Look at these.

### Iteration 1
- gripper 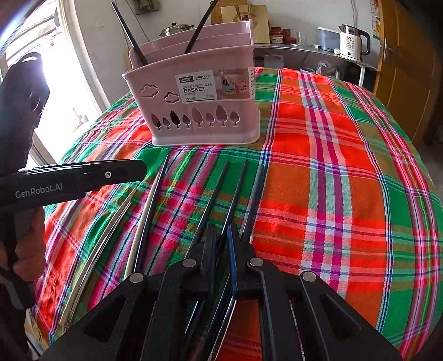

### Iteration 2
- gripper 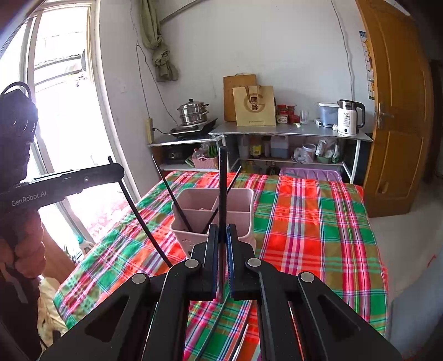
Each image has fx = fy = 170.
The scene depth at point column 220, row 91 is 146 cm.
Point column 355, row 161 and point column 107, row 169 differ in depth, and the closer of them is point column 107, row 169.
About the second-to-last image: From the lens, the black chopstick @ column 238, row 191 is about 15 cm away.
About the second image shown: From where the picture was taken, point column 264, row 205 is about 48 cm away.
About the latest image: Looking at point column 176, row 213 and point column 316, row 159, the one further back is point column 316, row 159.
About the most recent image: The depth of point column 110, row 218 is 164 cm.
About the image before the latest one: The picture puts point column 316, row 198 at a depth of 13 cm.
